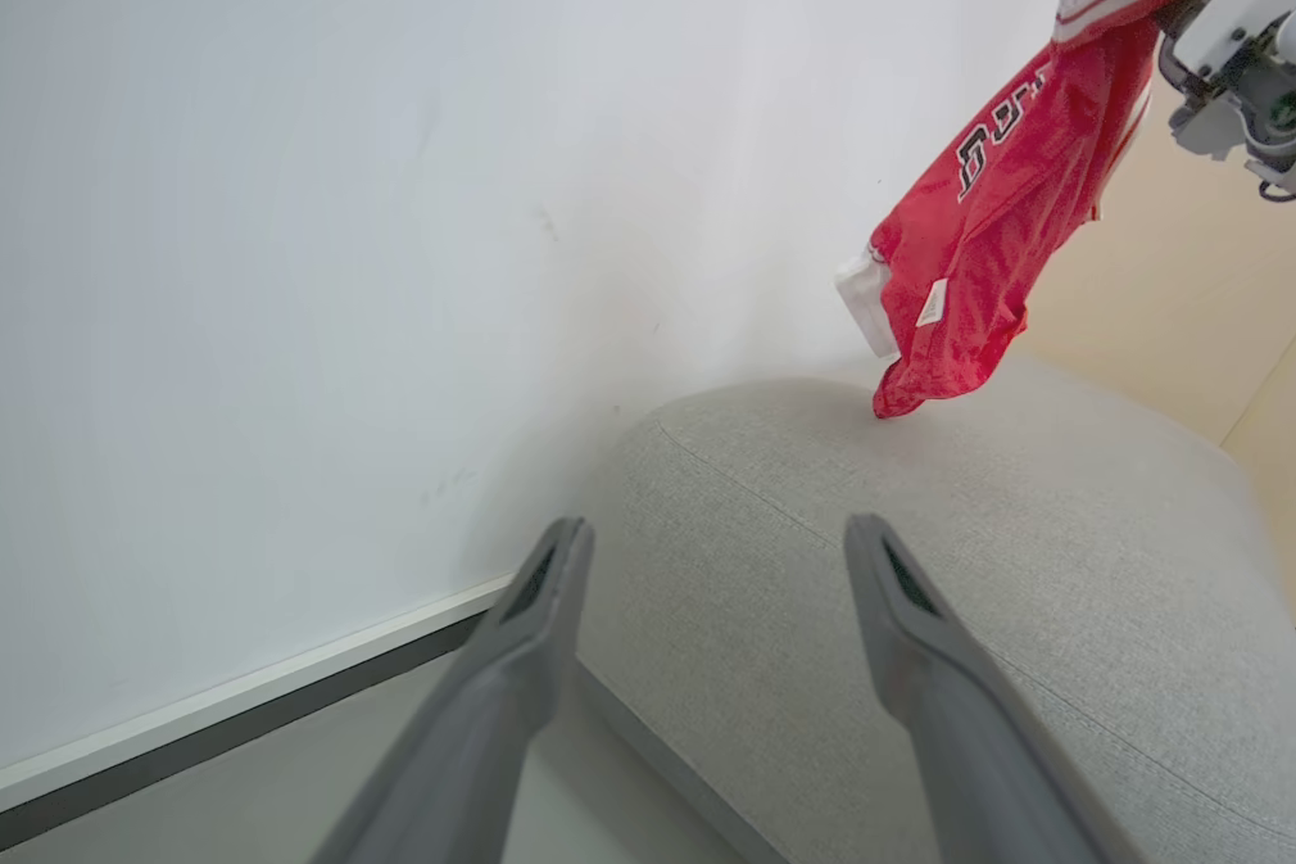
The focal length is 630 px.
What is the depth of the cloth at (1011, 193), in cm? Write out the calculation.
True size ≈ 10.7 cm
Endpoints: (950, 144), (1067, 238)
Size in pixels = √((1067 - 950)² + (238 - 144)²) = 150 px
Depth = focal length · true size / size in pixels = 630 · 10.7 / 150 = 44.9 cm
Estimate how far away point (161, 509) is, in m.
0.378
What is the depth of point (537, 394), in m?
0.574
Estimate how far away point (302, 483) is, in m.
0.443
